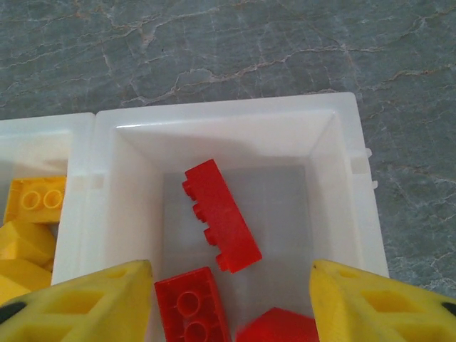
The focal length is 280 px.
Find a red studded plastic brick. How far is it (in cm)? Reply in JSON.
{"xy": [279, 325], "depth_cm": 13.6}
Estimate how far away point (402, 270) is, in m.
0.173
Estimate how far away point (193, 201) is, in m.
0.192
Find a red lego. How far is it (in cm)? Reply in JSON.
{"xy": [204, 185], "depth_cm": 16.2}
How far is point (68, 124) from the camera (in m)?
0.131
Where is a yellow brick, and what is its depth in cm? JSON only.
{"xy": [27, 241], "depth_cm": 16.6}
